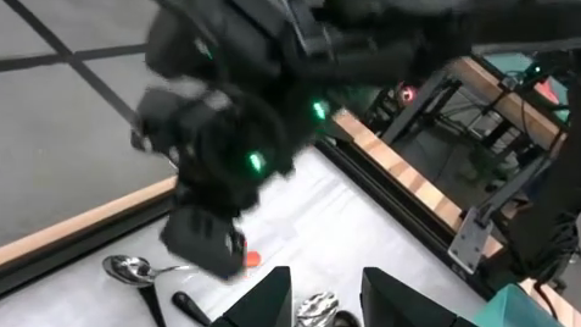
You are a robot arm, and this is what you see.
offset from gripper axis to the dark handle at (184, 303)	left 11.1 centimetres and down 14.9 centimetres
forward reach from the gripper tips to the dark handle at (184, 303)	22.5 centimetres
